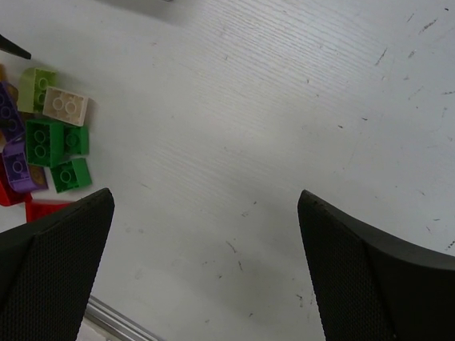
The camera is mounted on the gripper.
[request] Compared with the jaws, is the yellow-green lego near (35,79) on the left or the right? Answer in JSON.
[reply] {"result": "left"}
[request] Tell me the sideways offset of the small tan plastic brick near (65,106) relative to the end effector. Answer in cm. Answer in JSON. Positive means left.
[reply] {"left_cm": 15.6}
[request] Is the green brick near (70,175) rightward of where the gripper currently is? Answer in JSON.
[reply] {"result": false}
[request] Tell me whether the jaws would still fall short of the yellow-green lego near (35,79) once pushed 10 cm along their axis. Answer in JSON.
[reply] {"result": true}
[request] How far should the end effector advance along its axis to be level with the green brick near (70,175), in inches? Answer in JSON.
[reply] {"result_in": 4.7}
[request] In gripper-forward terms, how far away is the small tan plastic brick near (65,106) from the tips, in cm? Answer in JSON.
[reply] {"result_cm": 17.3}
